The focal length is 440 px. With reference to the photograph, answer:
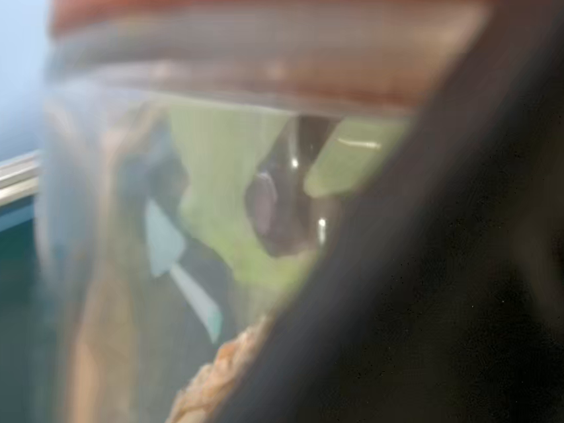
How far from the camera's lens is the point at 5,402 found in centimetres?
39.3

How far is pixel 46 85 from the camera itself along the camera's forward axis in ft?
1.629

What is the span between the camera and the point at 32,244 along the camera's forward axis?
1.675ft

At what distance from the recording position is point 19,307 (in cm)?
45.5

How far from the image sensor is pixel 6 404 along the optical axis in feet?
1.281

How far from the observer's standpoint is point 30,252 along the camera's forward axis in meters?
0.503

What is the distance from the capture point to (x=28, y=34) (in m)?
0.461
